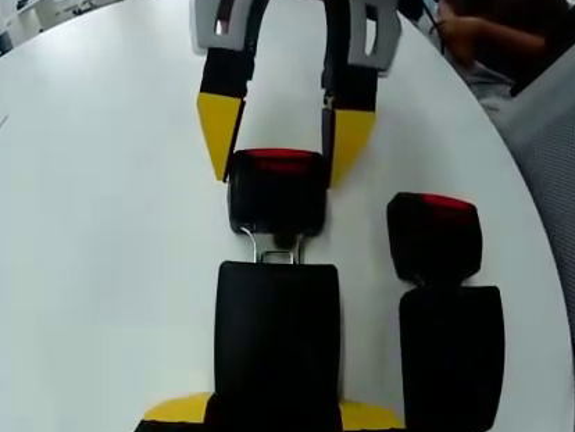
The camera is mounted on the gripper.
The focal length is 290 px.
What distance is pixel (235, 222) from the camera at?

about 0.148 m

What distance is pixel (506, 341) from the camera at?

about 0.134 m

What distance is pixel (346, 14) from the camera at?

about 0.120 m

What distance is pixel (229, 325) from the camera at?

about 0.105 m

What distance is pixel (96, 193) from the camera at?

about 0.165 m

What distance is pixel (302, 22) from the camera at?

about 0.313 m

